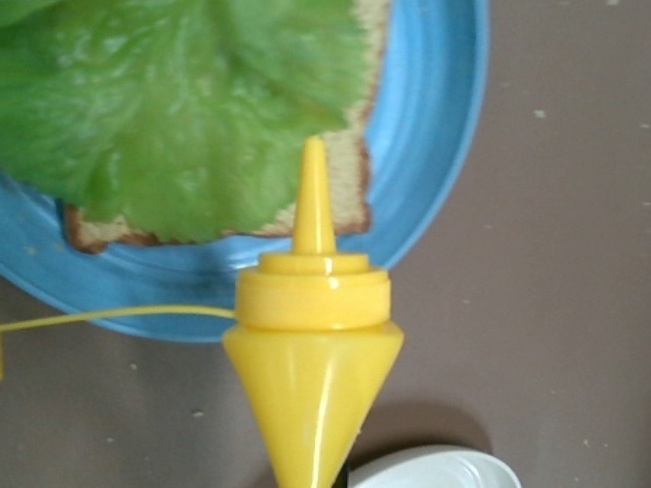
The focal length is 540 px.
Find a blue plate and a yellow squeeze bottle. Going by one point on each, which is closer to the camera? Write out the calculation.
Blue plate: at (436, 59), depth ≈ 21.8 cm
Yellow squeeze bottle: at (312, 346), depth ≈ 11.9 cm
Comparison: 11.9 < 21.8
Closer: yellow squeeze bottle
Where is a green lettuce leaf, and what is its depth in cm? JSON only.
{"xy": [153, 94], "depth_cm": 16.5}
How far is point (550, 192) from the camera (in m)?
0.30
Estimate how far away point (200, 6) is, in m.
0.16
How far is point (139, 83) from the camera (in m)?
0.16
